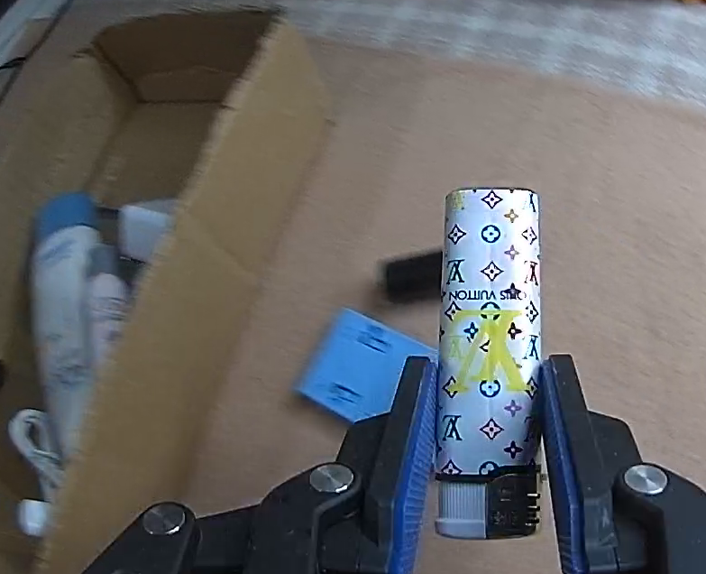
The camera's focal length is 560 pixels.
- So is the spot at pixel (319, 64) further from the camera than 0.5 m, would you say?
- no
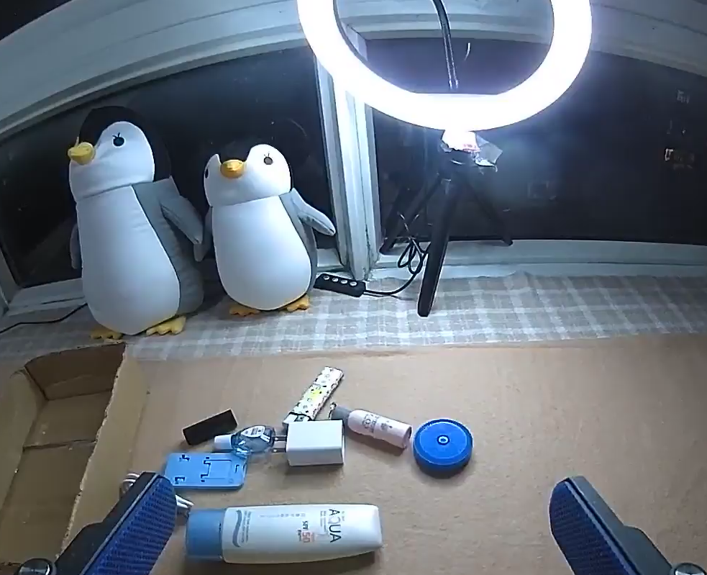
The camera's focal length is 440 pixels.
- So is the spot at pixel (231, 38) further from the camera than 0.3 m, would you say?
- yes
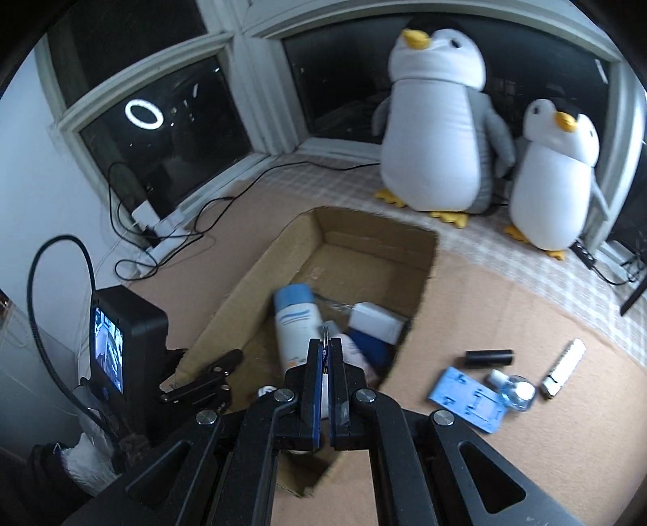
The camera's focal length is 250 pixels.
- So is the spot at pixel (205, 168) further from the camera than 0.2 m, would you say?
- yes
